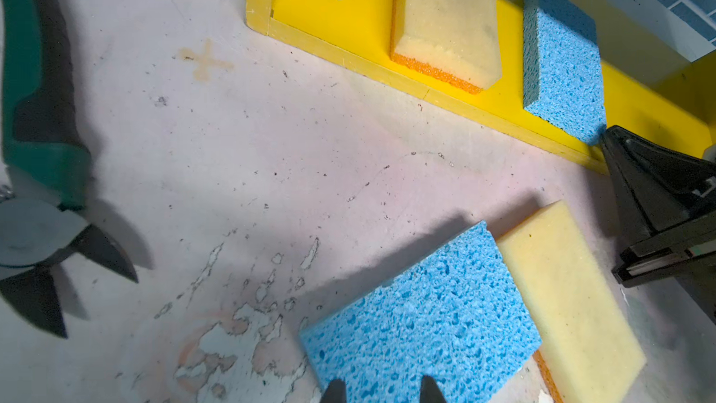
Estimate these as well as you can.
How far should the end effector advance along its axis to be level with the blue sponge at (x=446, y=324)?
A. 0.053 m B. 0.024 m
A
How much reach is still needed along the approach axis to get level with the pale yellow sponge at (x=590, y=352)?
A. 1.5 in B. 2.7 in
B
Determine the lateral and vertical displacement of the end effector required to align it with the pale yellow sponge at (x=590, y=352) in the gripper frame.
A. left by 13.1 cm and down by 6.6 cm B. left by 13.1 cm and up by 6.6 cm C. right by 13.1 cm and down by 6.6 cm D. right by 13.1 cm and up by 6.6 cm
C
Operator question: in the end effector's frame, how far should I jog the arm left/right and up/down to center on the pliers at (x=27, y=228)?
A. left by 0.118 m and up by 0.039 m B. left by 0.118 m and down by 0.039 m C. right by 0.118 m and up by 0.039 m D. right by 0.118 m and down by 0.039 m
A
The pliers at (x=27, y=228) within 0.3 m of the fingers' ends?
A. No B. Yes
B
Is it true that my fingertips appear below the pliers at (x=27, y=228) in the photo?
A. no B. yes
B
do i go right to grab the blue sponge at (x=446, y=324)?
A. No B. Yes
B
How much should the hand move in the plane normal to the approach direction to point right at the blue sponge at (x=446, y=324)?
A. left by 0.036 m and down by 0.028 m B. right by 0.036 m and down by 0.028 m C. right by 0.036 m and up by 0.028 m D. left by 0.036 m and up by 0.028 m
B
